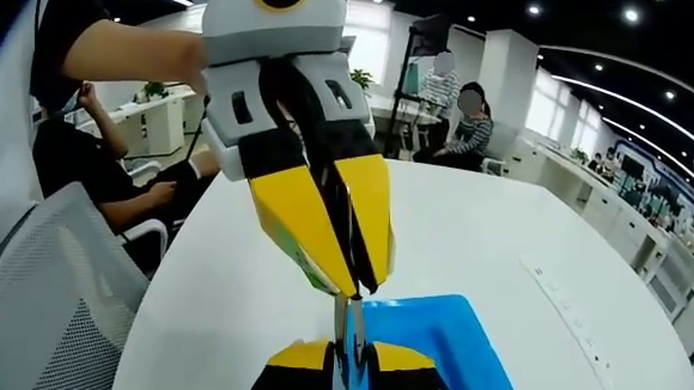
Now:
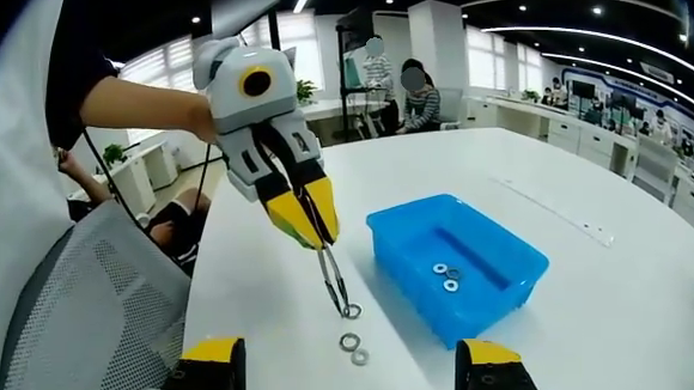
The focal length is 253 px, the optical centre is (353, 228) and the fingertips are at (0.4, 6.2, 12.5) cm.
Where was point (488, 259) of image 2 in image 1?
[470, 386]
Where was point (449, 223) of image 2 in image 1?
[448, 327]
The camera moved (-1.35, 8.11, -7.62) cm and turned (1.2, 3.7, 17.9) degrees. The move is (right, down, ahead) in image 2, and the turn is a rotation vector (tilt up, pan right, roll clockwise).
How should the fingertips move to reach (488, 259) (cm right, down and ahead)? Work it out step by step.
In image 1: (470, 386)
Lens distortion: too large to triangulate
Depth ≈ 25.8 cm
Right of the camera ≈ 15.4 cm
Down from the camera ≈ 3.5 cm
Offset = (right, down, depth) − fingertips = (15.4, 3.5, 25.8) − (0.4, 6.2, 12.5) = (15.0, -2.7, 13.3) cm
If I closed now, would that point be between the fingertips? no
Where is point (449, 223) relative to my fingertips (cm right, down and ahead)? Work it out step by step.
In image 1: (448, 327)
Lens distortion: too large to triangulate
Depth ≈ 31.5 cm
Right of the camera ≈ 12.5 cm
Down from the camera ≈ -0.7 cm
Offset = (right, down, depth) − fingertips = (12.5, -0.7, 31.5) − (0.4, 6.2, 12.5) = (12.1, -6.9, 19.0) cm
If I closed now, would that point be between the fingertips? no
